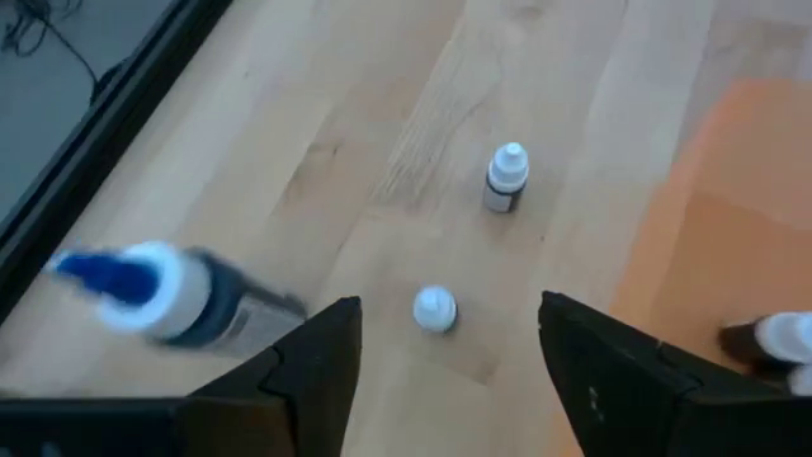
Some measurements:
What's the distance between the gripper's fingertips and the blue-capped larger bottle @ [165, 291]? Answer in a sentence. From the fingertips, the distance to the blue-capped larger bottle @ [165, 291] comes to 8.0 cm.
